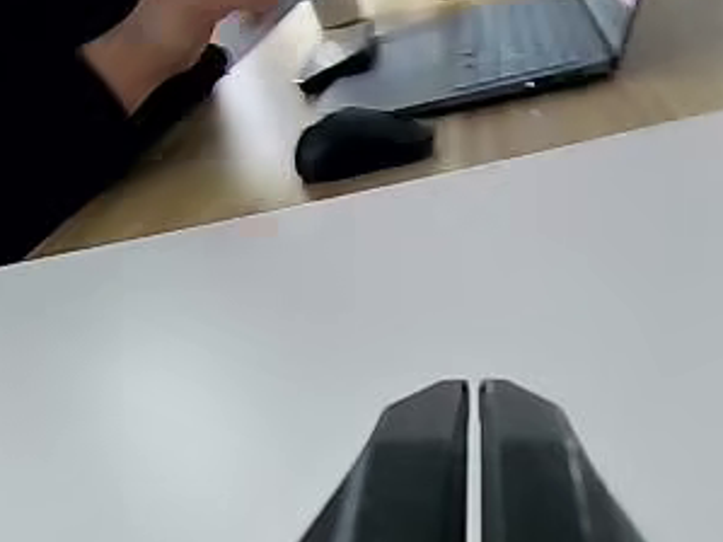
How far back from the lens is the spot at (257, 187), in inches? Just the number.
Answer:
20.1
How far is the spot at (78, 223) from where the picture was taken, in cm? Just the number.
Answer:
57.3
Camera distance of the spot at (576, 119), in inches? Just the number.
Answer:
17.9
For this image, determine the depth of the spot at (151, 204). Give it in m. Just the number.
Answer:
0.556
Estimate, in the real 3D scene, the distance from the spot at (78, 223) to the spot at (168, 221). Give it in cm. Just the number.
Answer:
9.9
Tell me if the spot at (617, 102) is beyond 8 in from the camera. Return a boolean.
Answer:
True
